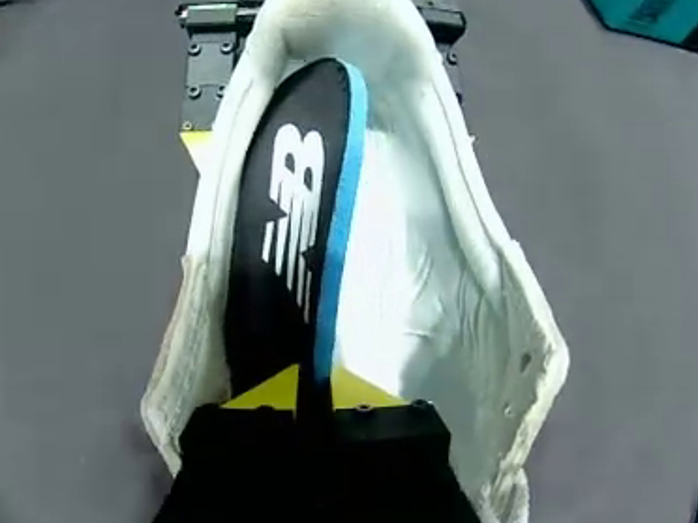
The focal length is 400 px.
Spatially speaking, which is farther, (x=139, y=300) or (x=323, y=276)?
(x=139, y=300)

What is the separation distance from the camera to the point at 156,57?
0.662ft

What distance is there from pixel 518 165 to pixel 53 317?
27.2 cm

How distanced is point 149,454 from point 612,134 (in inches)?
13.48

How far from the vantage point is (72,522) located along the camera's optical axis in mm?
146

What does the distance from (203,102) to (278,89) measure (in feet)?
0.155

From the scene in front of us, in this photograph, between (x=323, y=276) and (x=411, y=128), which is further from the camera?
(x=411, y=128)

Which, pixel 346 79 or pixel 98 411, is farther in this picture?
pixel 98 411

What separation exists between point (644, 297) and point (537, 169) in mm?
112

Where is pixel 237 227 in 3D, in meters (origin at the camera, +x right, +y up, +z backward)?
(-0.033, 0.010, -0.116)

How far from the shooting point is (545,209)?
0.207m

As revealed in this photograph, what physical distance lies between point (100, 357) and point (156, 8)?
228mm

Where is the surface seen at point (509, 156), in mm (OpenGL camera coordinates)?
(93, 58, -211)

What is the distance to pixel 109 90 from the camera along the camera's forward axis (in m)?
0.195

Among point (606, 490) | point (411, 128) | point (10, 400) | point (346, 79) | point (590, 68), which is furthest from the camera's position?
point (590, 68)

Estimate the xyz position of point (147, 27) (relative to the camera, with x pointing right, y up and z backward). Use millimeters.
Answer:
(-132, 154, -205)

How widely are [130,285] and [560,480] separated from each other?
256 mm

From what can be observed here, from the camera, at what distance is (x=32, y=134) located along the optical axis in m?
0.184

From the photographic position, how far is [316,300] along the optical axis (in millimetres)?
104

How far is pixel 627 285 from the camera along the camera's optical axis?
0.670 feet

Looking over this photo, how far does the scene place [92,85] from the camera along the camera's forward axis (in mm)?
194

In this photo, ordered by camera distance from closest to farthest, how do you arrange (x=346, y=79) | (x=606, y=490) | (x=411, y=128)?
1. (x=346, y=79)
2. (x=411, y=128)
3. (x=606, y=490)

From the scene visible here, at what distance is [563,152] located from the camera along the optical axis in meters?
0.216
